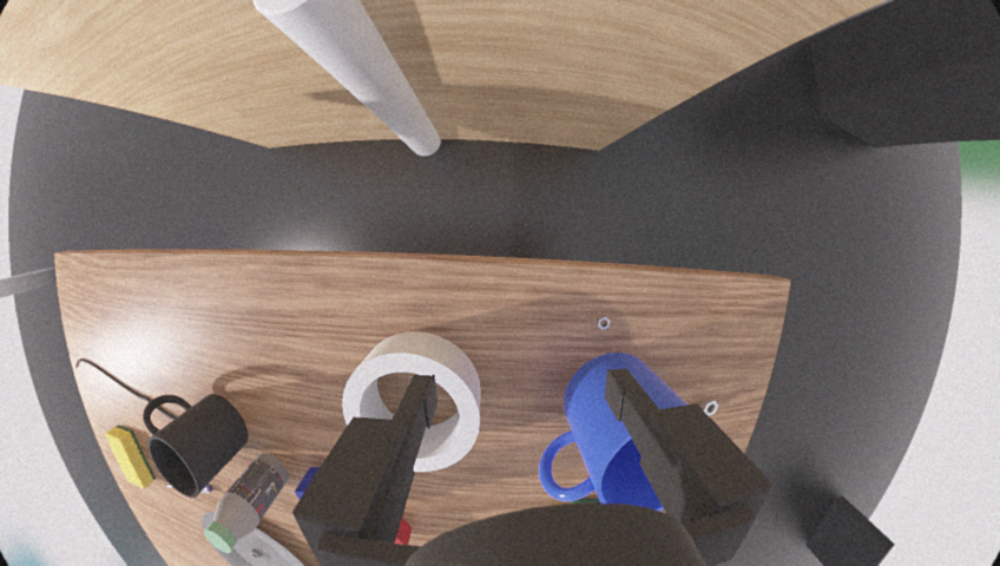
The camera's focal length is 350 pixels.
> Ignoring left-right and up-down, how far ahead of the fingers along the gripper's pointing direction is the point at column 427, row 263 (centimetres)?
12.3 cm
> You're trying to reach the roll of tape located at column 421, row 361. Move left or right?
left
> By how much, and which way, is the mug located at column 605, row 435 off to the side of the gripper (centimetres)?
5.6 cm to the right
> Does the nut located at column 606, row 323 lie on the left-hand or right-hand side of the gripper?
right
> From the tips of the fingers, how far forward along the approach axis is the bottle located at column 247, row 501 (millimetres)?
40 mm
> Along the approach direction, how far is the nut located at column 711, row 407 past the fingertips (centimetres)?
12.4 cm
